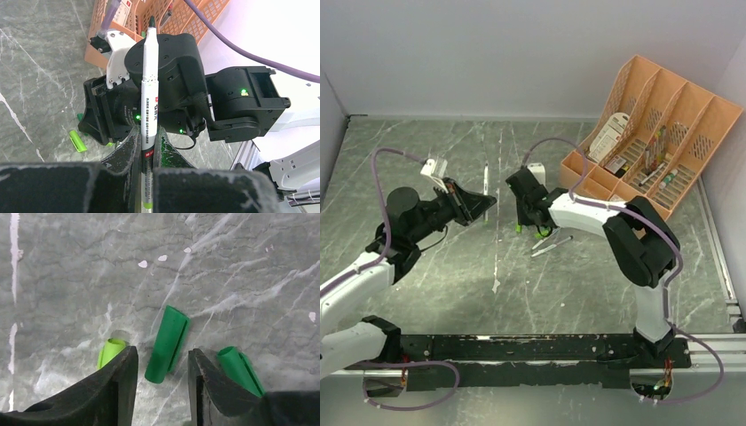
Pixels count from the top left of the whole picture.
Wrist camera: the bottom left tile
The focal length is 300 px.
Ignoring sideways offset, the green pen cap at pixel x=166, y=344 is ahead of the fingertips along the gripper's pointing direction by 0.3 in.
